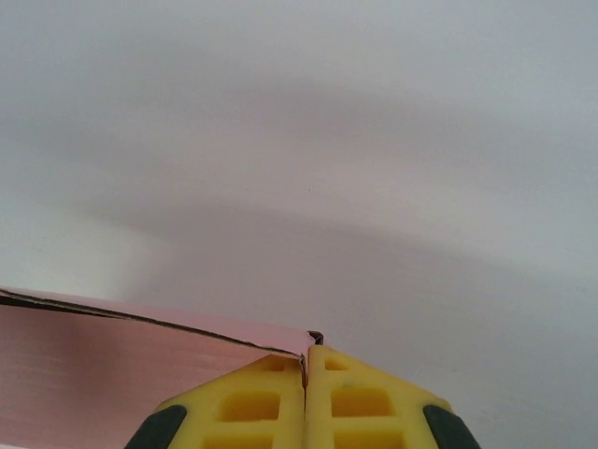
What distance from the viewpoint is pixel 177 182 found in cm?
26.7

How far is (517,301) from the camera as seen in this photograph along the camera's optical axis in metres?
0.192

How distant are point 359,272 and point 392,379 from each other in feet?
0.464

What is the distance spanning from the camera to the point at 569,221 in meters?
0.205

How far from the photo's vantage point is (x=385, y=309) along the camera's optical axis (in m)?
0.203

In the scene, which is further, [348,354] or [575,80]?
[575,80]

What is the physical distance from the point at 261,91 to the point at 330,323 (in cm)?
18.9

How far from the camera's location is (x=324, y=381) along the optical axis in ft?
0.238

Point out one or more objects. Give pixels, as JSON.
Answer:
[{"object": "paper box", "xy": [112, 365]}]

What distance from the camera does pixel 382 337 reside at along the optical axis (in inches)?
7.76

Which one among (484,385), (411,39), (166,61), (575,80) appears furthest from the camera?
(166,61)

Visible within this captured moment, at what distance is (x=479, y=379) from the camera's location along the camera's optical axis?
180 millimetres

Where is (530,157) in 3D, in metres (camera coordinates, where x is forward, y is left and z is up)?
(0.225, -0.143, 0.041)

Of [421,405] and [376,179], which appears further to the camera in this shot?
[376,179]

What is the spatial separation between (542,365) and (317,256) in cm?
12.8

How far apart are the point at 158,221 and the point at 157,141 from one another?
7.2 cm

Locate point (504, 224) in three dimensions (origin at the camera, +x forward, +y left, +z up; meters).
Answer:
(0.211, -0.118, 0.000)

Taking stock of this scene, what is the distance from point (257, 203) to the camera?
9.73 inches
